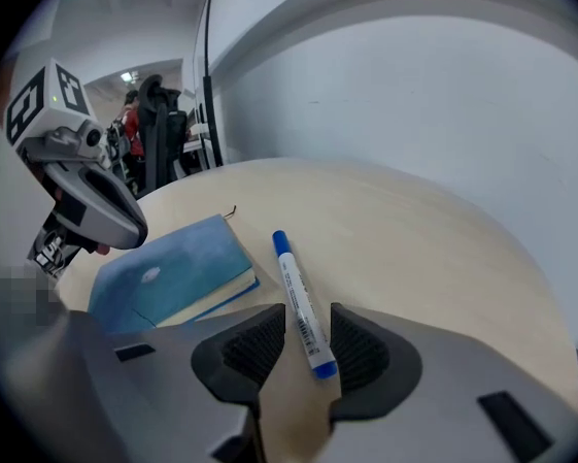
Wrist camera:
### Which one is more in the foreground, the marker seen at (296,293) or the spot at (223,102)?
marker seen at (296,293)

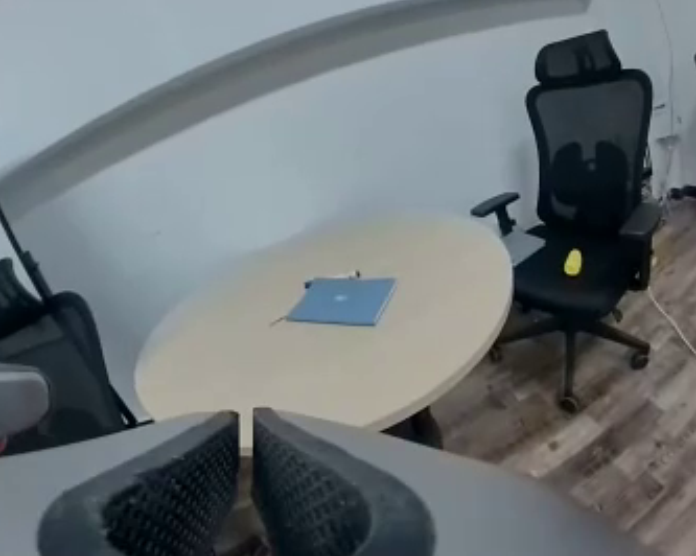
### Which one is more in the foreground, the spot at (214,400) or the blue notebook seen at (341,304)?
spot at (214,400)

